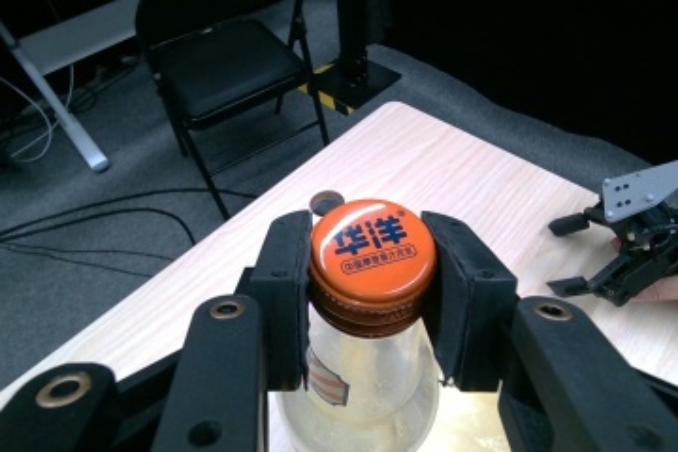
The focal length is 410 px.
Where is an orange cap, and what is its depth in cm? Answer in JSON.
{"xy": [373, 255], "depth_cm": 9.0}
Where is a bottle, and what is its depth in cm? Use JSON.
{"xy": [362, 405], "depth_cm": 11.0}
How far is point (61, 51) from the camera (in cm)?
161.8
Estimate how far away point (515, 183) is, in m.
0.57
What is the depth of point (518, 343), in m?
0.07
